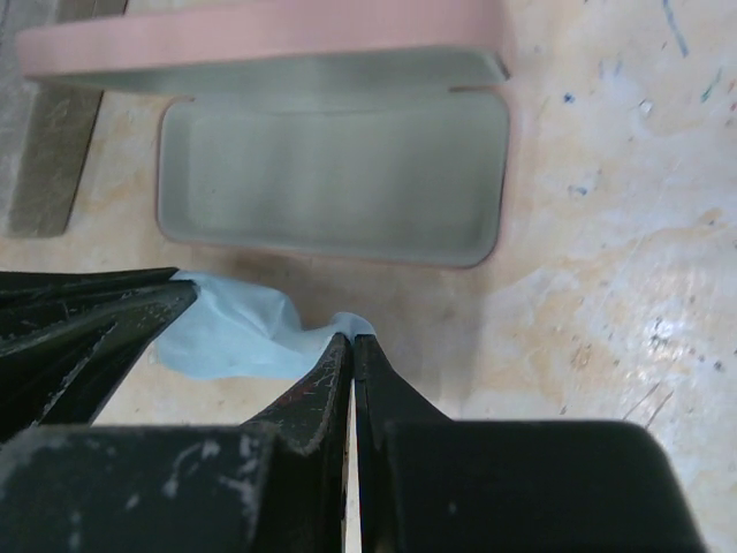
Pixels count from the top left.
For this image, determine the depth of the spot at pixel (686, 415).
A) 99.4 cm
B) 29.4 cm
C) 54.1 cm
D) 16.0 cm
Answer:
D)
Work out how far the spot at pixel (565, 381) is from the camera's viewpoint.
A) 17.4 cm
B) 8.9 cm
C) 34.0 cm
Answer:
A)
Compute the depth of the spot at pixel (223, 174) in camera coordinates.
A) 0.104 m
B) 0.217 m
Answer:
B)
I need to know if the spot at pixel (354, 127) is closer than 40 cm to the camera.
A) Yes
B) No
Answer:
A)
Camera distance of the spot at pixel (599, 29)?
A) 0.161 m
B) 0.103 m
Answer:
A)
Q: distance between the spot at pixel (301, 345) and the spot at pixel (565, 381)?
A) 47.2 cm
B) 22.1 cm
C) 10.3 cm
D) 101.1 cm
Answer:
C)
